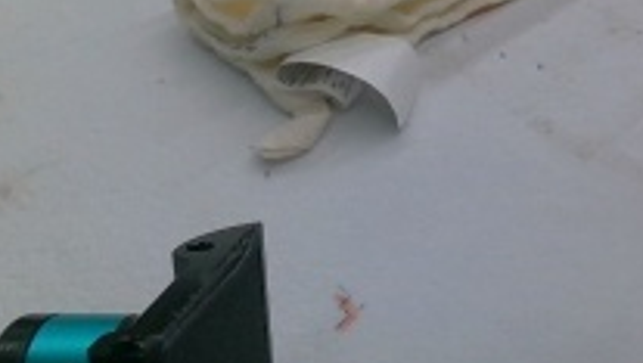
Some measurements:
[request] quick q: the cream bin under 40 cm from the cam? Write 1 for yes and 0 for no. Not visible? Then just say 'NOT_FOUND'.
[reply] NOT_FOUND
[request] Estimate the distance that separates the surface at column 594, row 243 and the surface at column 492, row 32.
[reply] 10.6 cm.
[request] Where in the image do you see a white tag, and how far from the camera (in centimetres)? Not visible? Then just say 'NOT_FOUND'.
[reply] column 352, row 79, 21.7 cm
